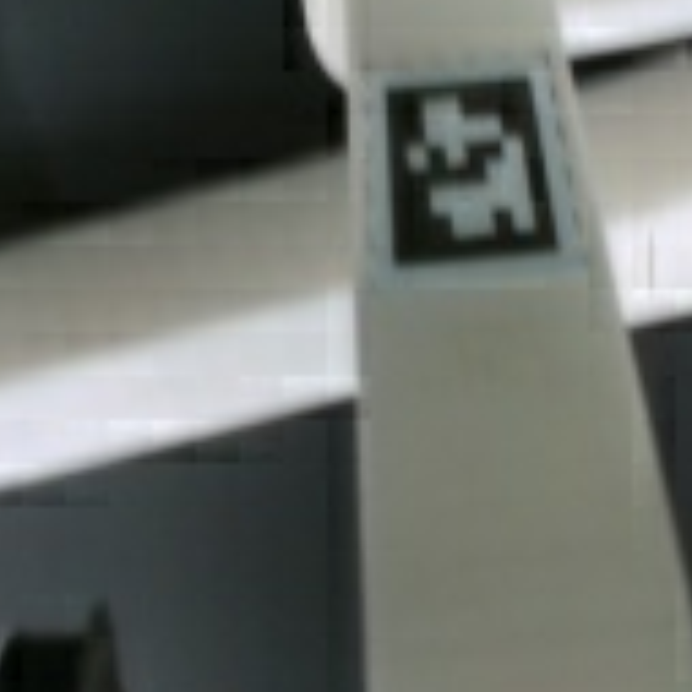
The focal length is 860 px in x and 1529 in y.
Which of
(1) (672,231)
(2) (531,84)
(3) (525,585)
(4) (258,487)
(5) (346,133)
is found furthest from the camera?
(4) (258,487)

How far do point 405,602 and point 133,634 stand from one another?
254 millimetres

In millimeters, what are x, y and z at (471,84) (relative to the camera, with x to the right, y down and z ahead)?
(17, -20, 114)

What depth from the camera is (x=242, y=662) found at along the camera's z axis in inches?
12.82

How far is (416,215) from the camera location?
105 mm

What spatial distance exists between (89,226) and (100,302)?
0.059ft

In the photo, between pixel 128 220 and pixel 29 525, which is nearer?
pixel 128 220

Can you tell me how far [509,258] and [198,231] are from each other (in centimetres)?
14.3

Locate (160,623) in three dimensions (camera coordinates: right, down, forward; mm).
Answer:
(-65, 55, 317)

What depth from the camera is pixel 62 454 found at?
0.772ft

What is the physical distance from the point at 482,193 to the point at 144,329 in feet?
0.445

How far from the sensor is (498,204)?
0.104 m

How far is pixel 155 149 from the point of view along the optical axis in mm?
231

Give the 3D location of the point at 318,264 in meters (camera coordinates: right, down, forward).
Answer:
(-0.007, -0.012, 0.217)

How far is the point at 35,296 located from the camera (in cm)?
23.6

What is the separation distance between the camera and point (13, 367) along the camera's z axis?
0.229 m

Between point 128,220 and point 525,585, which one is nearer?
point 525,585

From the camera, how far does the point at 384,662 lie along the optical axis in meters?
0.081

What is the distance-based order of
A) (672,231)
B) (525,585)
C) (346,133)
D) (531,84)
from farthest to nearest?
(346,133)
(672,231)
(531,84)
(525,585)

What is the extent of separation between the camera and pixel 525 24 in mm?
119

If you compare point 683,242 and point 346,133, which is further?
point 346,133

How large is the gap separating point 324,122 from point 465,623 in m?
0.153

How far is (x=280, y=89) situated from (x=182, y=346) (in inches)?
1.73
